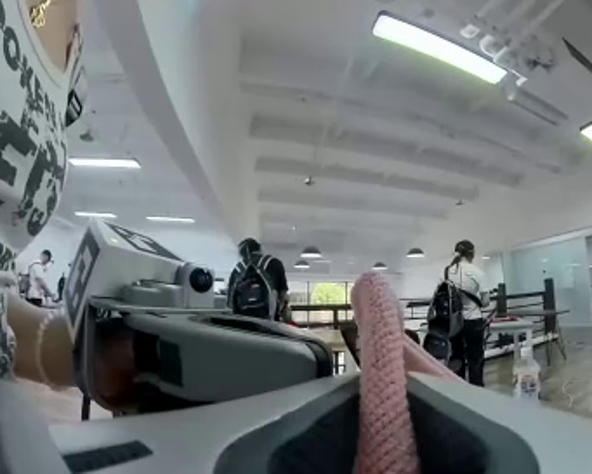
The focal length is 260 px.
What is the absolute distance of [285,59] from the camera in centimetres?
258.4

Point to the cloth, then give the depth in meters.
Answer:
[386, 443], 0.065 meters

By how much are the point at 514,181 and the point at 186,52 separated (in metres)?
5.67

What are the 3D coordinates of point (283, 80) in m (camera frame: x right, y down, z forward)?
(-0.228, -1.797, 2.874)

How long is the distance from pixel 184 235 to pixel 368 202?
4074 millimetres

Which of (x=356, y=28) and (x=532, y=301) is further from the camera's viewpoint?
(x=532, y=301)

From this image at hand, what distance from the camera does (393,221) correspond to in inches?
213.10

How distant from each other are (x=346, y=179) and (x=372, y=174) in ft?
1.65

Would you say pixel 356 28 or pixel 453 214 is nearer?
pixel 356 28

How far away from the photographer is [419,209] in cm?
506.9

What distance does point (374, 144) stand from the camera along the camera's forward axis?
3957 mm

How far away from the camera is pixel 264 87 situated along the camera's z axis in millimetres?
2997

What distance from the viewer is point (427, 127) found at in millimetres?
3194

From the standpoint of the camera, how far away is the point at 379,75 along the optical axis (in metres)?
2.56

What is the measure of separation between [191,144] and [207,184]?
30.78 inches

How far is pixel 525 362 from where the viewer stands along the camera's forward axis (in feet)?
1.43

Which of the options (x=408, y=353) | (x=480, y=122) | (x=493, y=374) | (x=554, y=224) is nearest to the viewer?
(x=408, y=353)

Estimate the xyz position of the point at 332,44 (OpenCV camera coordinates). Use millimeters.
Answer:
(239, -1908, 2269)
